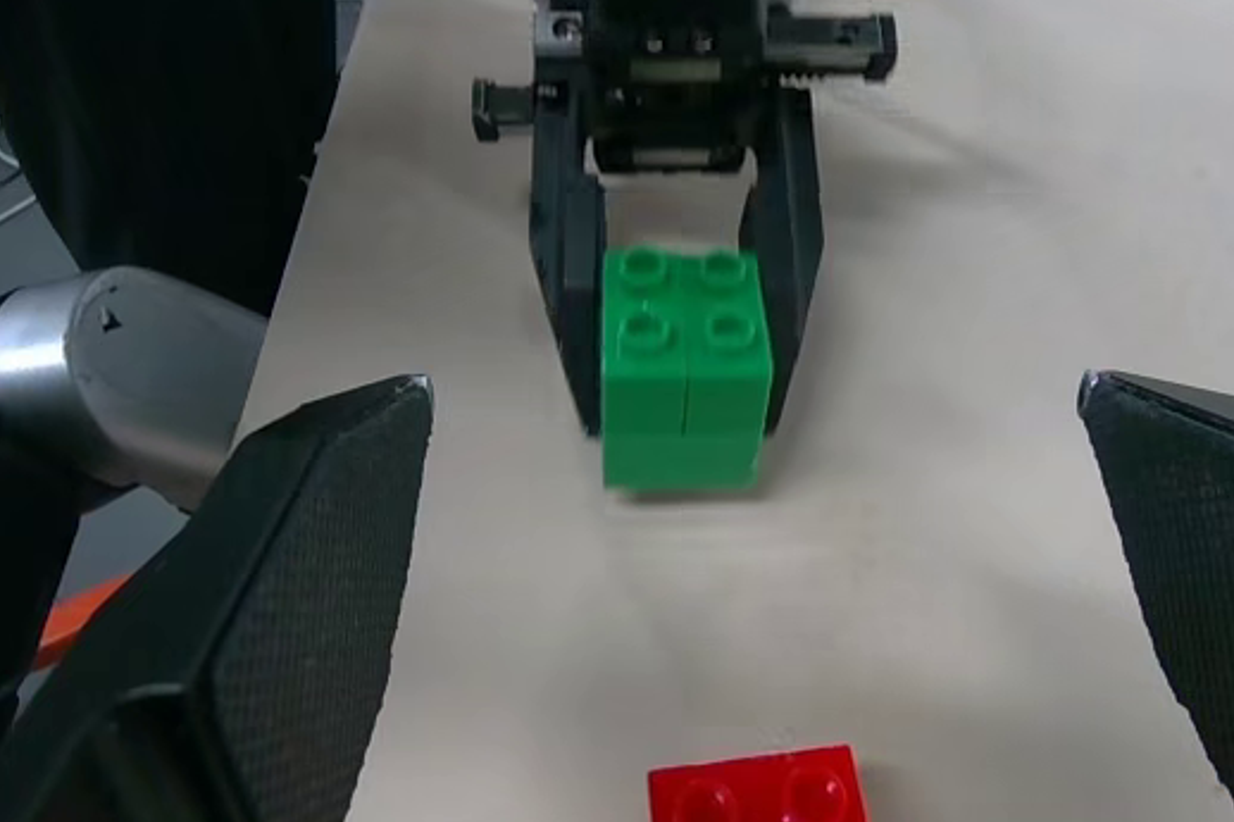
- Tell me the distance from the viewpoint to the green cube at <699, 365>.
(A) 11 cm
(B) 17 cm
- (B) 17 cm
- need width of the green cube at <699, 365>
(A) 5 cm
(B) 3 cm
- (B) 3 cm
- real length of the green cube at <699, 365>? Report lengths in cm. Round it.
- 5 cm.
